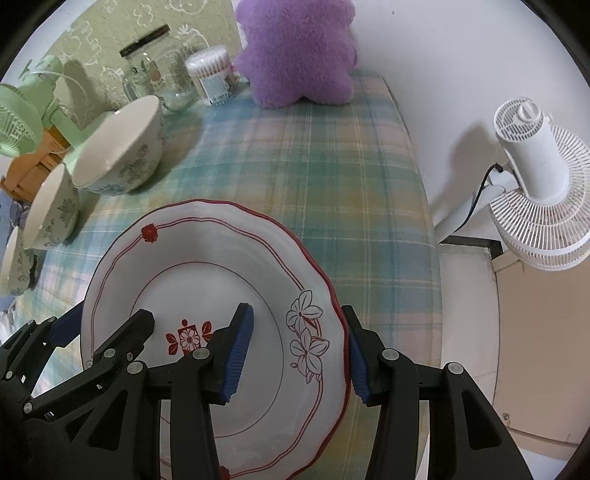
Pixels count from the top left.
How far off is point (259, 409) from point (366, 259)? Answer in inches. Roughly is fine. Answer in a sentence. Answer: Measured point to point, point (366, 259) and point (259, 409) are 5 inches apart.
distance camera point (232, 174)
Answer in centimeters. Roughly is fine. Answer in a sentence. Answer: The distance between the lens and point (232, 174) is 20 centimeters.
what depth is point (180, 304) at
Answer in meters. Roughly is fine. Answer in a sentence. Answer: Point (180, 304) appears at a camera distance of 0.13 meters.
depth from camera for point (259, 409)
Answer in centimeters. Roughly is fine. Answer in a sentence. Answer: Point (259, 409) has a depth from the camera of 11 centimeters.
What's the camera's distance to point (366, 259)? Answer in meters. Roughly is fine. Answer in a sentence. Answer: Point (366, 259) appears at a camera distance of 0.16 meters.
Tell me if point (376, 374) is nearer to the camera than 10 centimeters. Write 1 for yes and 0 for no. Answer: 1
